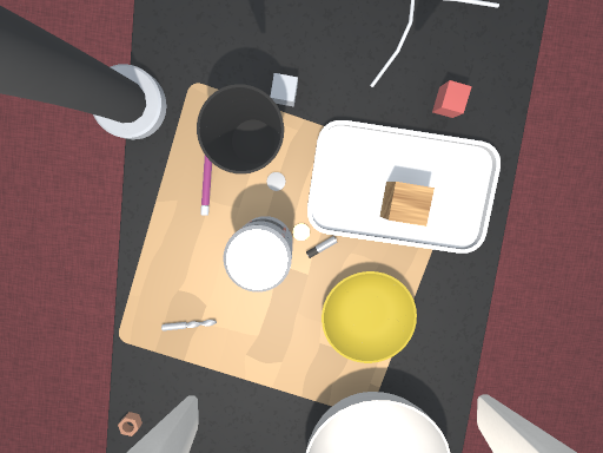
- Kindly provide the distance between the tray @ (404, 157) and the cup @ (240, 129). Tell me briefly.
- Just about 22.0 centimeters.
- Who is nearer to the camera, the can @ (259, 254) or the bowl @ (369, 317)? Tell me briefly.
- The can, it seems.
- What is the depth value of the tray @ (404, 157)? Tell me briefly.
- About 48.0 centimeters.
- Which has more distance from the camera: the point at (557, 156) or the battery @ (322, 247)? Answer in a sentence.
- The point at (557, 156) is the farther one.
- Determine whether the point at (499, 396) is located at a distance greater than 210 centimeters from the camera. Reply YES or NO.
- NO
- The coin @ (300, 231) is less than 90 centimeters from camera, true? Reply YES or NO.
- YES
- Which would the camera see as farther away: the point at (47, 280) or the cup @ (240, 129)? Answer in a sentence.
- The point at (47, 280) is further.
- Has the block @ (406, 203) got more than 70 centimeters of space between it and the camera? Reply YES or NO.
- NO
